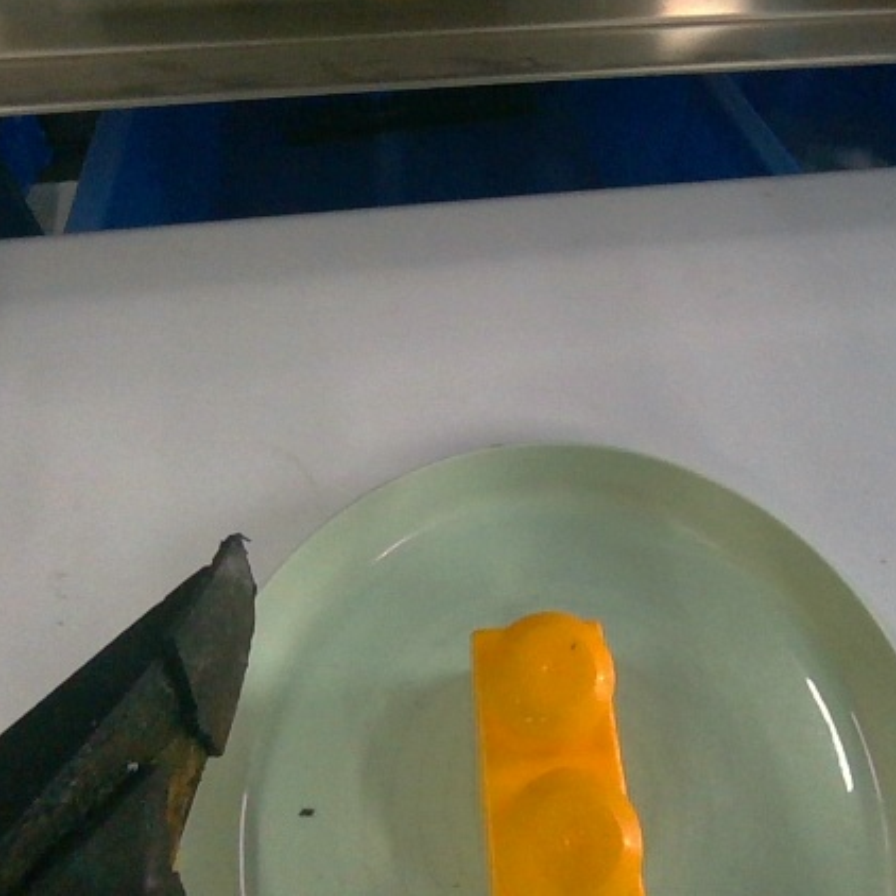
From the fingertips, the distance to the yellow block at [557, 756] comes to 83 mm.
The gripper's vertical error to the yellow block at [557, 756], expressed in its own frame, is 75 mm down.
